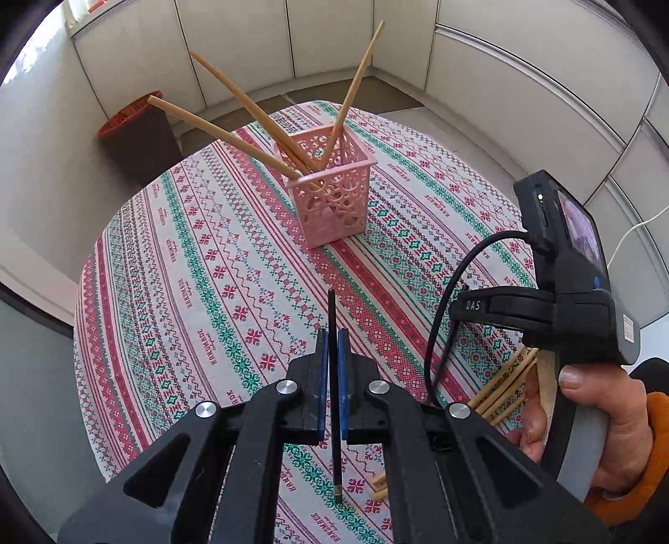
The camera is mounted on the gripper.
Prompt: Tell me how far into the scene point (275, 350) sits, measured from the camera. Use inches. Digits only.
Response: 9.0

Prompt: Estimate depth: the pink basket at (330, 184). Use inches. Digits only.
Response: 7.9

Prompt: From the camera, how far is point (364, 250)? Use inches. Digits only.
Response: 10.8

